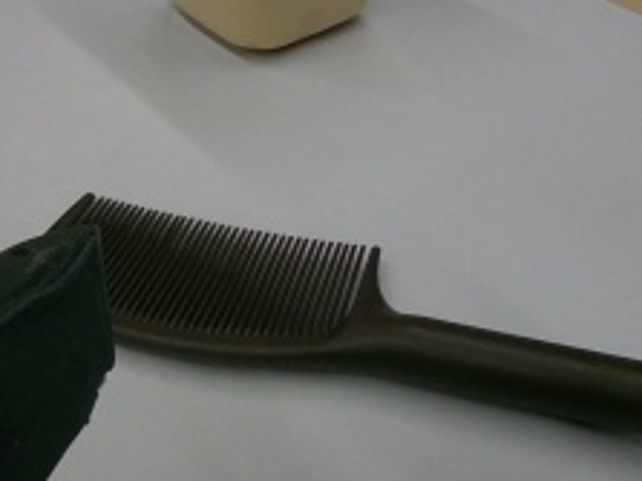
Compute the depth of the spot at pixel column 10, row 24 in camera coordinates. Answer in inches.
The spot at pixel column 10, row 24 sits about 11.7 inches away.
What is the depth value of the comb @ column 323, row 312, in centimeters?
Depth: 18.1 centimeters.
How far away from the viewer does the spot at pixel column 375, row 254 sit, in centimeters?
I'd estimate 19.7 centimeters.
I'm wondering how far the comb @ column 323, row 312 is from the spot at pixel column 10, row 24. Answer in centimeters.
About 22.5 centimeters apart.
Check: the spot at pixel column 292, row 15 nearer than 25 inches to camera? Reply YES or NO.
YES.
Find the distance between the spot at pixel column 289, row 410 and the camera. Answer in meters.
Somewhere near 0.170 meters.
